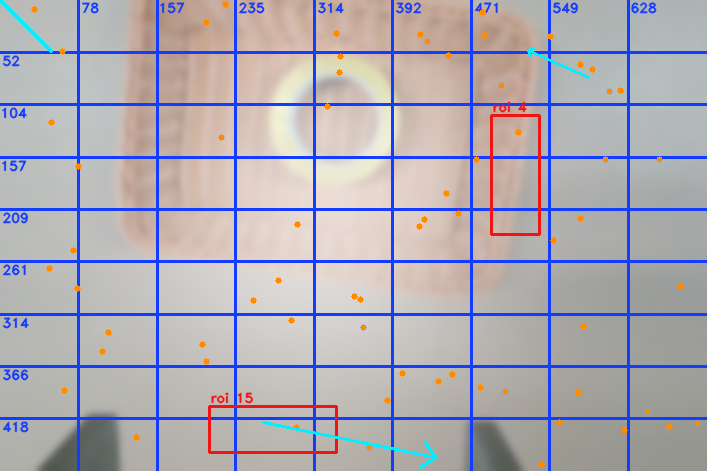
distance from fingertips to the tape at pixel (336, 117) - 43 cm.
